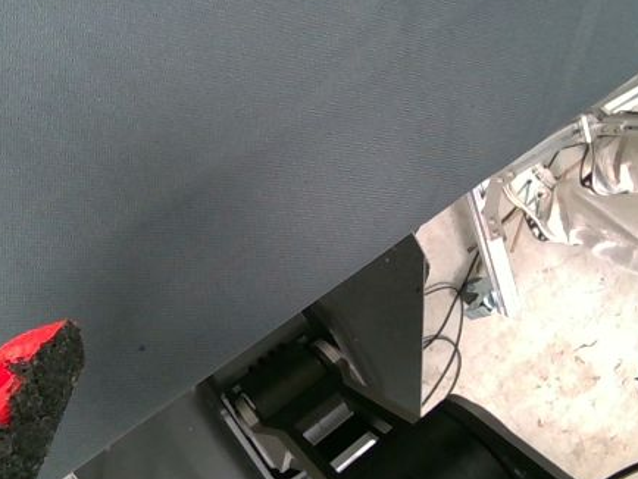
depth from camera for the spot at pixel <222, 130>
Give it in millimetres.
Answer:
about 190 millimetres
Please report the distance between the lens and the spot at pixel <271, 413>. Give it in millimetres.
Answer:
about 799 millimetres
Give me the range from the camera to the spot at pixel <313, 465>. Give it in millimetres.
Answer:
about 620 millimetres
